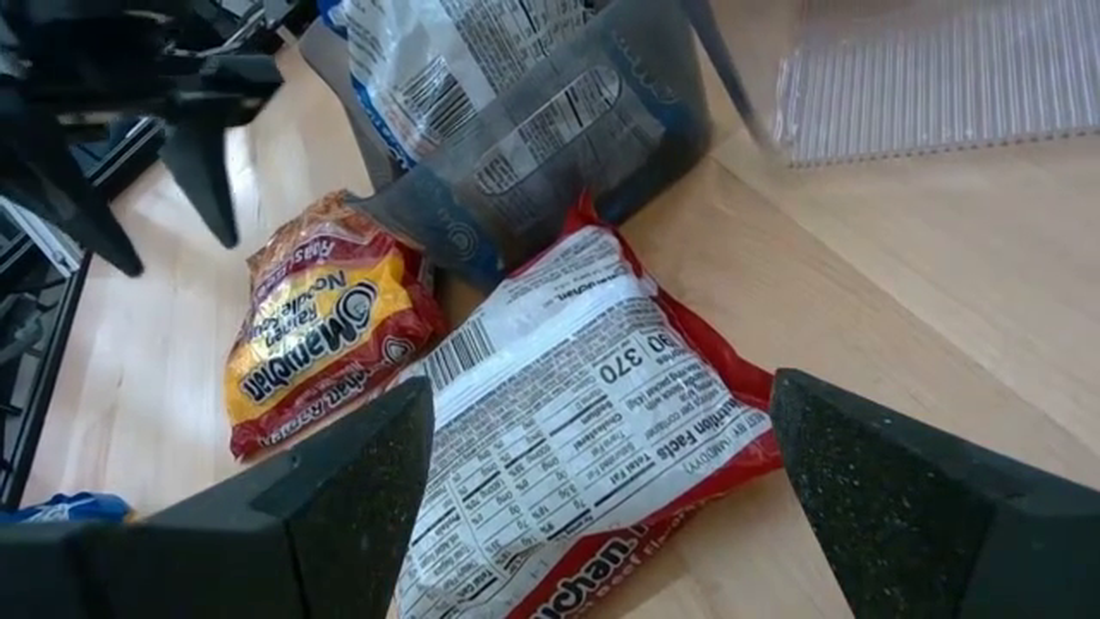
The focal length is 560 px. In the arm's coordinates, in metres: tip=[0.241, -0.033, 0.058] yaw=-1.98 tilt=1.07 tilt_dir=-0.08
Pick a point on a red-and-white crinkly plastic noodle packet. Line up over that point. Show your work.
Red-and-white crinkly plastic noodle packet: pixel (605, 423)
Where the gripper would land: (683, 474)
Offset right in the image ≈ -0.018 m
Offset up in the image ≈ 0.015 m
Image right, in the arm's axes = (cos(yaw), sin(yaw)) = (cos(-1.98), sin(-1.98)) = (-0.398, -0.917)
Image up, in the arm's axes = (-sin(yaw), cos(yaw)) = (0.917, -0.398)
Move = offset right · image right + offset up · image up = -0.018 · (-0.398, -0.917) + 0.015 · (0.917, -0.398) = (0.021, 0.011) m
Target = tip + move = (0.241, -0.033) + (0.021, 0.011) = (0.262, -0.022) m
Length of the move = √(0.021² + 0.011²) = 0.024 m
Lined up already (within 0.02 m)? 0.024 ≥ 0.02, so no
